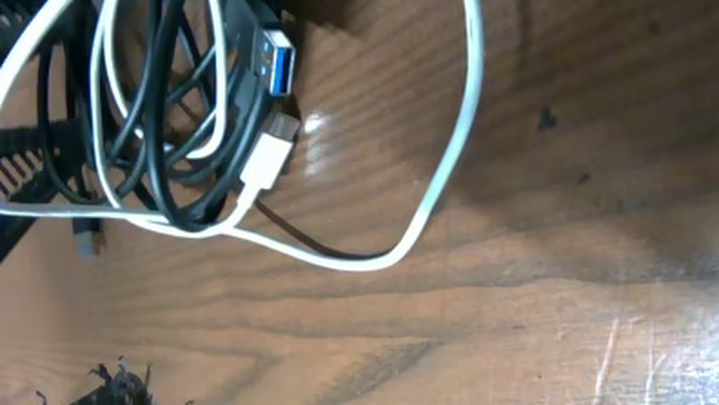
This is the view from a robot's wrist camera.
Quick one: the spot at (411, 79) nearer the lens than the spot at (669, 124)? No
Quick one: the spot at (522, 280) nearer the lens than the spot at (376, 28)? Yes
Quick one: the spot at (567, 233) nearer the lens than the spot at (482, 320)? Yes
Roughly how far is the spot at (482, 320) from the spot at (630, 233) in the actual scene? Around 4.3 cm.
the spot at (630, 233) further than 20 cm from cam No
If I drew a straight line from the spot at (669, 124) to the spot at (376, 28), how long would it be? Around 7.8 cm, point to point.
